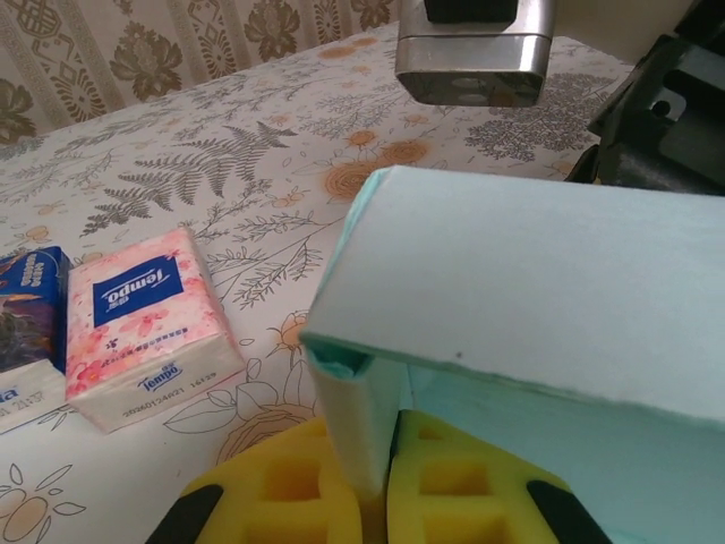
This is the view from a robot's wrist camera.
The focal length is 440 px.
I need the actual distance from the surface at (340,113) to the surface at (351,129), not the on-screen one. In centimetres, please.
3.2 centimetres
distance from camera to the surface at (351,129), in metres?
0.321 metres
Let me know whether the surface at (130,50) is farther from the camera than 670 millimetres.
No
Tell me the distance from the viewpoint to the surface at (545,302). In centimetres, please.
4.8 centimetres
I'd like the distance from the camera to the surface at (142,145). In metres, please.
0.339 metres
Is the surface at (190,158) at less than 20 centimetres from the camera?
No
